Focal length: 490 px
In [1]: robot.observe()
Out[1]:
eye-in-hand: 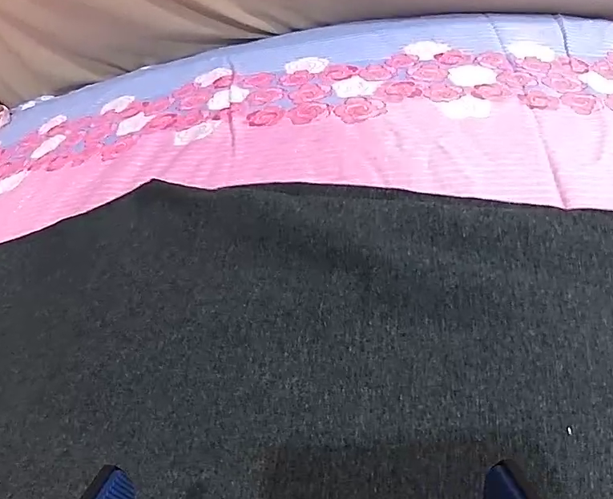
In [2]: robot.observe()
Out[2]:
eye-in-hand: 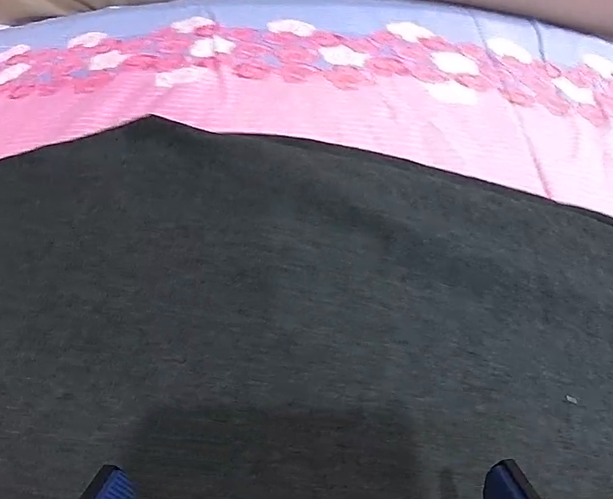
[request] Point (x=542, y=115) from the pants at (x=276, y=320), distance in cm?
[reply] 26.3 cm.
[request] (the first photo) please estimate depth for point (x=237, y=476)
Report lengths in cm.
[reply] 15.2 cm.
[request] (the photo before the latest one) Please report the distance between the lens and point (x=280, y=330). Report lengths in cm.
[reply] 19.5 cm.
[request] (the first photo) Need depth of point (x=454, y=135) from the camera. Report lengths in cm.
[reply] 29.2 cm.
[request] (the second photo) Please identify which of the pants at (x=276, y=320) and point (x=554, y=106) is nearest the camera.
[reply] The pants at (x=276, y=320).
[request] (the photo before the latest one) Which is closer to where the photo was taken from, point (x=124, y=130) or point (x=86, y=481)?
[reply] Point (x=86, y=481).
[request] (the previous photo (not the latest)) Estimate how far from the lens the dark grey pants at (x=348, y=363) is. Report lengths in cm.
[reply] 17.8 cm.
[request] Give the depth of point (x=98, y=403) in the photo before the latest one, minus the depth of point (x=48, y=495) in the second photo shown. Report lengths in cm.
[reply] 5.9 cm.
